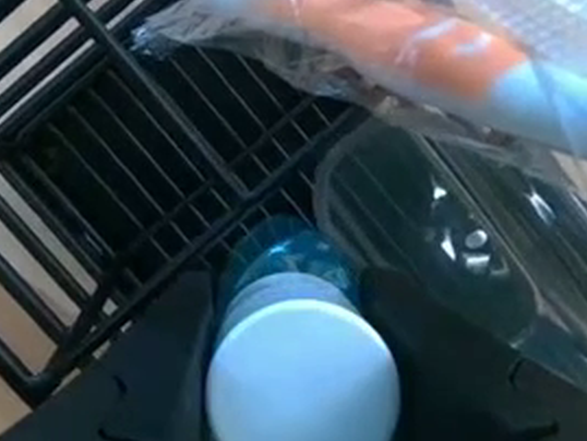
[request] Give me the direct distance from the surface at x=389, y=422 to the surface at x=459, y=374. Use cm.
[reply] approximately 1.4 cm
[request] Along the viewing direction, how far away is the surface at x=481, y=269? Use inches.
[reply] approximately 6.6 in
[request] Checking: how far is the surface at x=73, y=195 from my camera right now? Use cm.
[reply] approximately 17.0 cm
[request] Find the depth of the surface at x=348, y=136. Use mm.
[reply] approximately 165 mm
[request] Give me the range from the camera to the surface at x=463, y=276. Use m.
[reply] approximately 0.166 m
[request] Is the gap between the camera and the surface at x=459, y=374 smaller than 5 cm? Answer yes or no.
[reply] no
